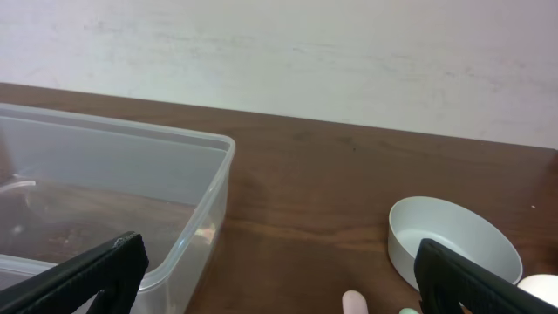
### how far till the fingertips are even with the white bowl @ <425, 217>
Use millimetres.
About 207 millimetres.

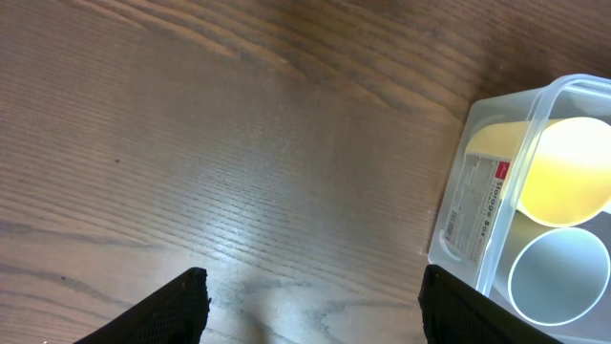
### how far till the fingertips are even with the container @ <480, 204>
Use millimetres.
About 125 millimetres.

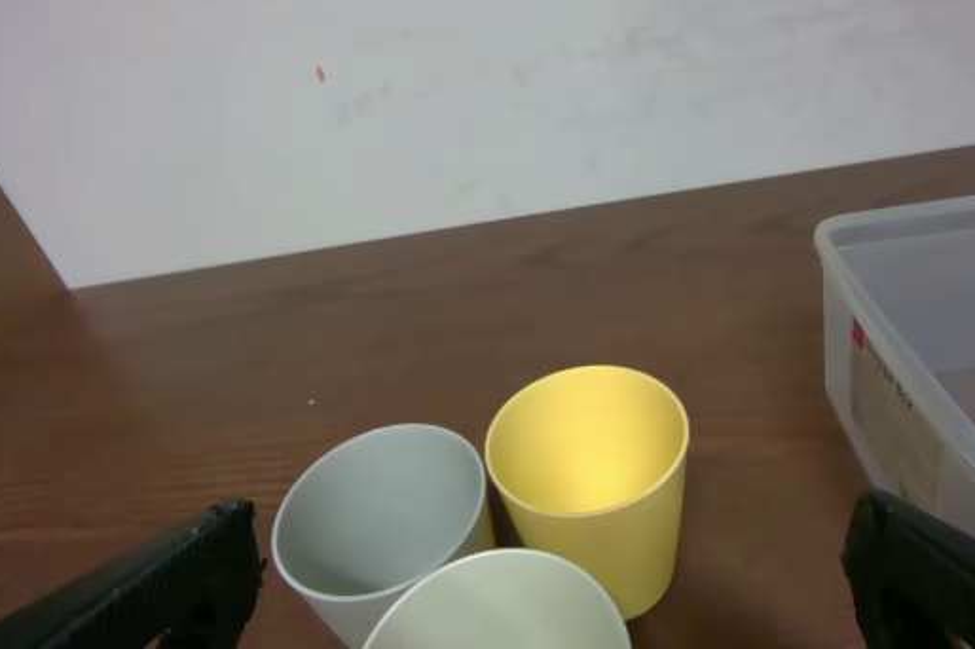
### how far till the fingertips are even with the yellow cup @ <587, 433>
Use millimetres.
About 150 millimetres.

